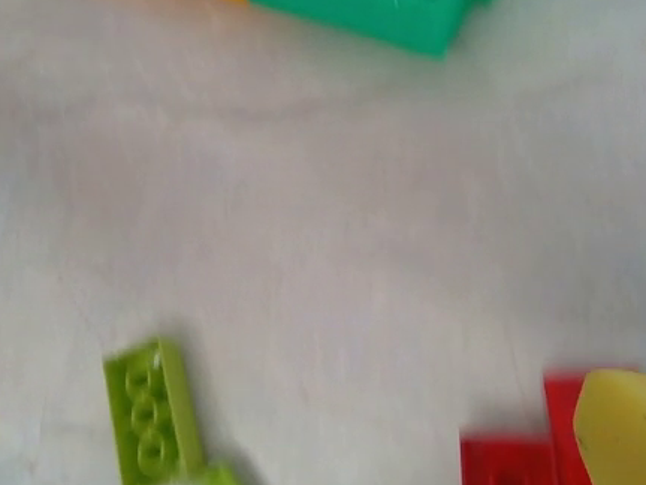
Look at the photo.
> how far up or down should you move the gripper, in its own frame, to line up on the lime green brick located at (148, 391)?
Down: 12.9 cm.
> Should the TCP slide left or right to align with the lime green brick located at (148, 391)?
Left.
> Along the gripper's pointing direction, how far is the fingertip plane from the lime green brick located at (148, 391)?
About 12.8 cm.
